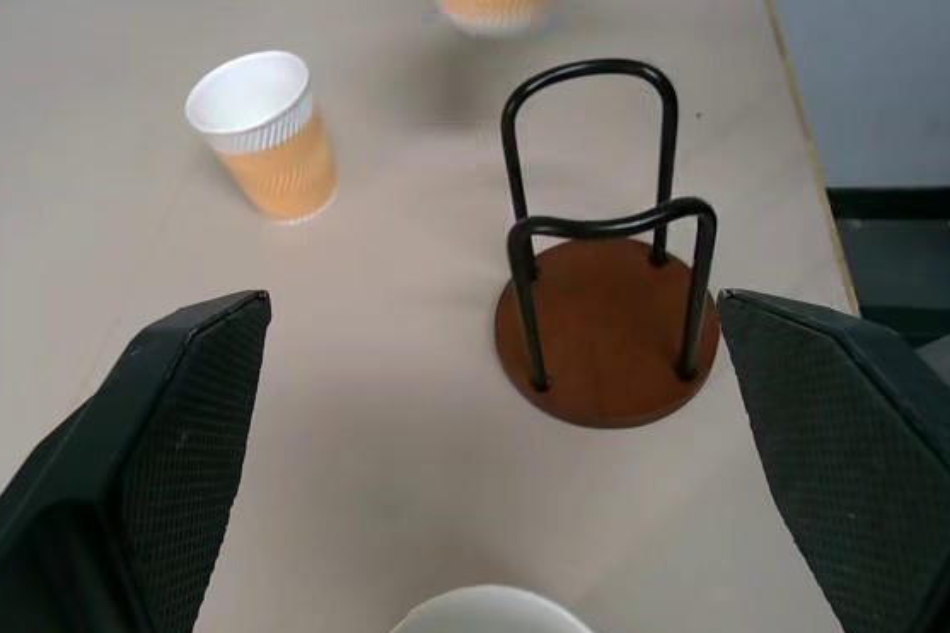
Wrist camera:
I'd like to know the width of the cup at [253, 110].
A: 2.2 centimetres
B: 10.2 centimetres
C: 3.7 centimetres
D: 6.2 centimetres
D
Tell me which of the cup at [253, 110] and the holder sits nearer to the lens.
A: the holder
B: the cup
A
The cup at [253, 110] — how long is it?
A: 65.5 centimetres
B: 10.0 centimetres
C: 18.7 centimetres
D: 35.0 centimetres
B
